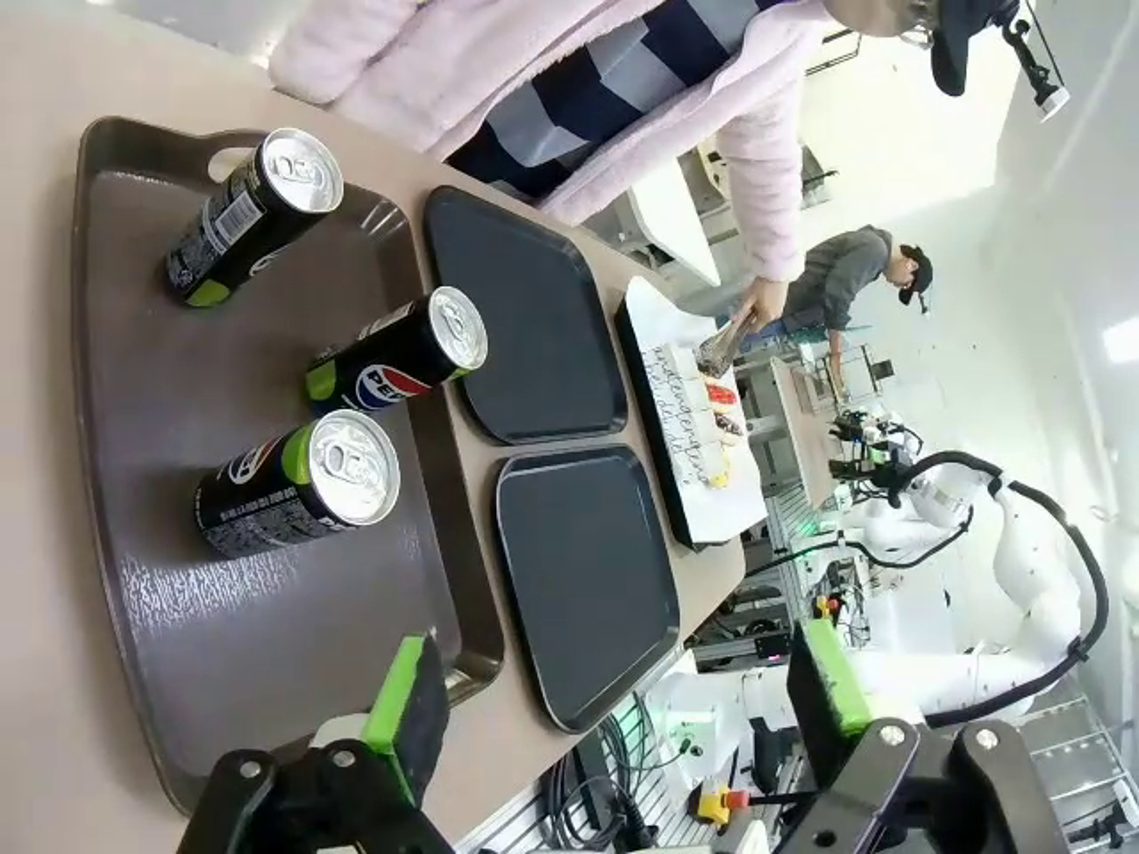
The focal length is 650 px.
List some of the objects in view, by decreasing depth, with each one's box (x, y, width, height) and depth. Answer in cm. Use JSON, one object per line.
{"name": "white paper sheet", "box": [625, 278, 142, 265], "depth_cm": 94.3}
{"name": "small black tray", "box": [614, 301, 91, 251], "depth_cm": 88.9}
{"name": "small black tray", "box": [424, 187, 204, 258], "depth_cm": 69.6}
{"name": "small black tray", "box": [495, 445, 185, 288], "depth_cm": 65.1}
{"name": "black soda can", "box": [304, 286, 184, 127], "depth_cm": 34.5}
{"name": "brown plastic tray", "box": [73, 117, 431, 693], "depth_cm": 29.7}
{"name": "black soda can", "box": [164, 128, 179, 180], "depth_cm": 27.2}
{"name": "black soda can", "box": [194, 409, 206, 148], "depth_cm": 25.7}

